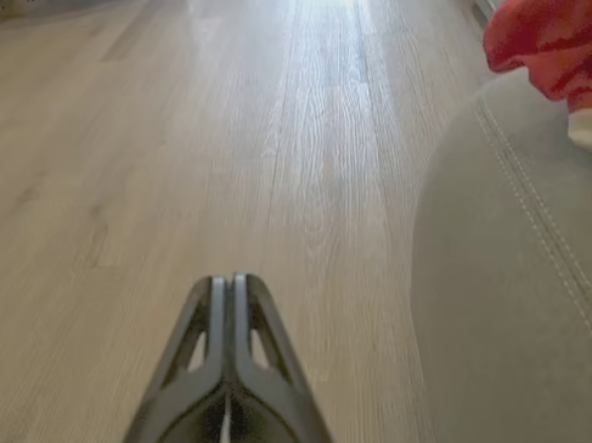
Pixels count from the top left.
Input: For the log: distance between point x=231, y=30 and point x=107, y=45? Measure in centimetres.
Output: That's roughly 39.2 centimetres.
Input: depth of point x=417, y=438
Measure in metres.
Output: Roughly 0.629 metres.
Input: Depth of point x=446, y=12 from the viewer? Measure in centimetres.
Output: I'd estimate 163.8 centimetres.
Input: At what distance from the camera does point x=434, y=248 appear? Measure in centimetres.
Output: Estimated at 46.2 centimetres.
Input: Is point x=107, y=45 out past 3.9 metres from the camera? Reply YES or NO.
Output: NO
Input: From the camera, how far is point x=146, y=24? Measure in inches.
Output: Close to 74.9 inches.
